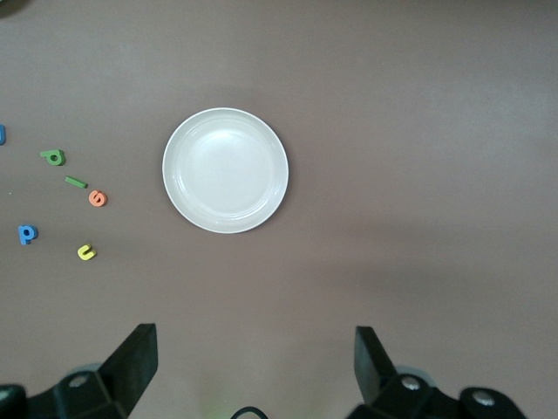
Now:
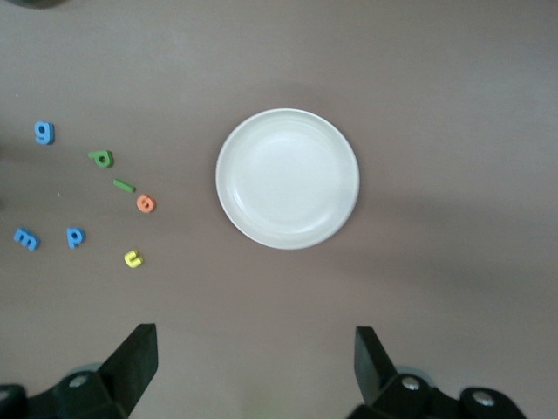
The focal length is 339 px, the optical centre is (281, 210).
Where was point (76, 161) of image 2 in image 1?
[28, 161]
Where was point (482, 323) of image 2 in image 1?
[406, 293]
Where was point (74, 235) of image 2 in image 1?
[26, 232]
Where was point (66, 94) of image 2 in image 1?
[17, 98]
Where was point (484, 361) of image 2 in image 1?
[410, 328]
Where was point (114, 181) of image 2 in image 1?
[66, 178]
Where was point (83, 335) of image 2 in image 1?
[36, 333]
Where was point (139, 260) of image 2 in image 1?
[92, 253]
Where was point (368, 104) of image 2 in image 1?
[294, 103]
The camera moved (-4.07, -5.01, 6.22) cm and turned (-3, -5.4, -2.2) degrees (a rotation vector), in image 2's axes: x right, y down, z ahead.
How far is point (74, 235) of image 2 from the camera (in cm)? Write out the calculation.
Match in image 1: (26, 232)
Lens distortion: small
Without the rotation = (26, 232) rotated by (3, 5.4, 2.2) degrees = (73, 205)
Shift in y = 205 - 235 = -30 px
Pixels from centre = 205 - 210 = -5 px
Depth = (focal length * move down - pixels from centre * move ahead) / shift = (339 * (-5.01) - (-5) * 6.22) / (-30) = (-1698.39 - (-31.1)) / (-30) = -1667.29 / (-30) = 55.6 cm
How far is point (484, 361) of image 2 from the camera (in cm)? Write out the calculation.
Match in image 1: (410, 328)
Lens distortion: small
Without the rotation = (410, 328) rotated by (3, 5.4, 2.2) degrees = (441, 318)
Shift in x = 441 - 484 = -43 px
Pixels from centre = 441 - 281 = 160 px
Depth = (focal length * move right - pixels from centre * move ahead) / shift = (339 * (-4.07) - 160 * 6.22) / (-43) = (-1379.73 - 995.2) / (-43) = -2374.93 / (-43) = 55.2 cm
